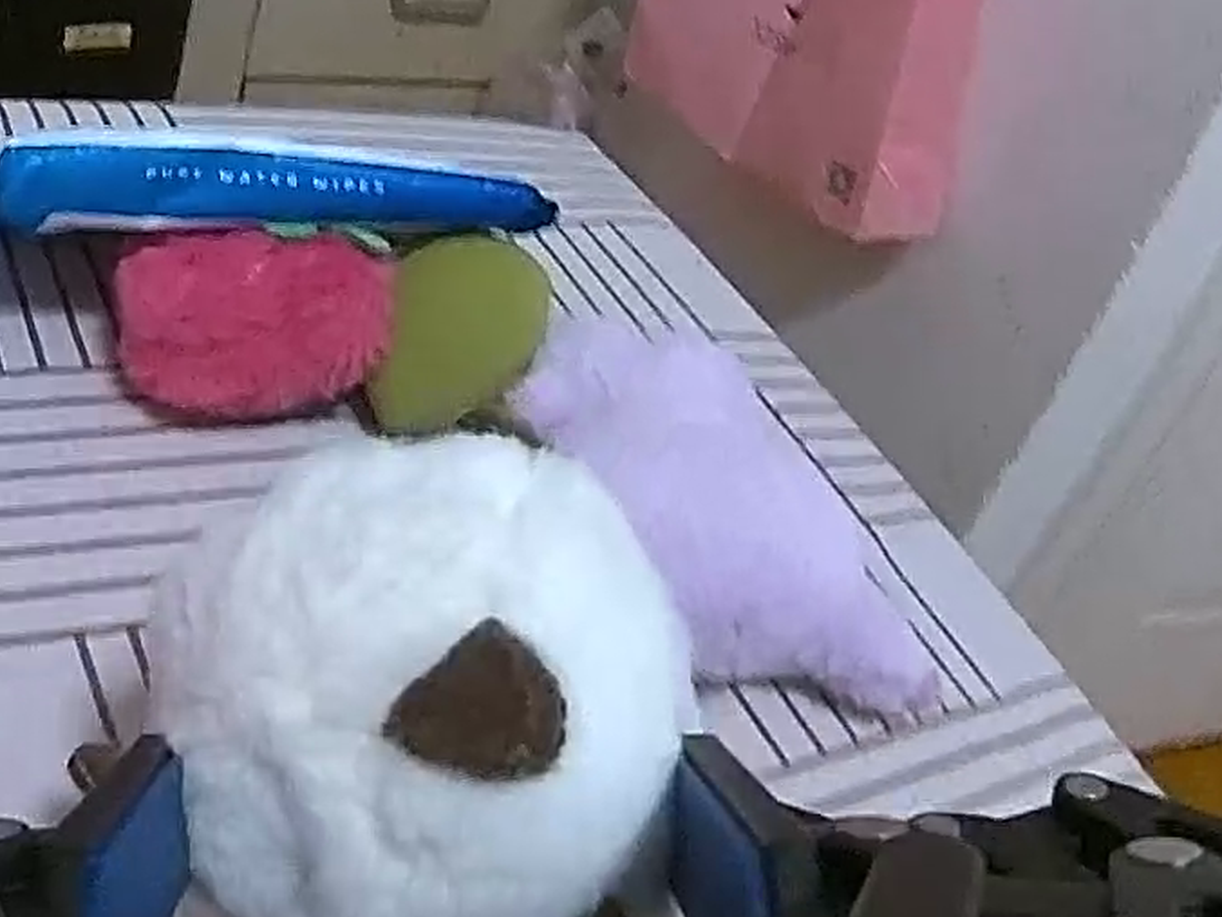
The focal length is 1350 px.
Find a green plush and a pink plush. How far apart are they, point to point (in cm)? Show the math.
Green plush: at (465, 324), depth ≈ 30.0 cm
Pink plush: at (248, 324), depth ≈ 27.8 cm
Gap in the image plane ≈ 4.6 cm
Depth gap = 30.0 - 27.8 = 2.2 cm
Total distance = √(gap in the image plane² + depth gap²) = √(4.6² + 2.2²) = 5.1 cm
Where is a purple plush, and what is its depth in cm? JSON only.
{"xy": [736, 514], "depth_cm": 25.7}
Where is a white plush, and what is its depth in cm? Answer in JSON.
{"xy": [429, 713], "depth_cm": 13.9}
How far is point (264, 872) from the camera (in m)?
0.15
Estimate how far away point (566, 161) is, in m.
0.45
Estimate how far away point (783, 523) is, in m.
0.26
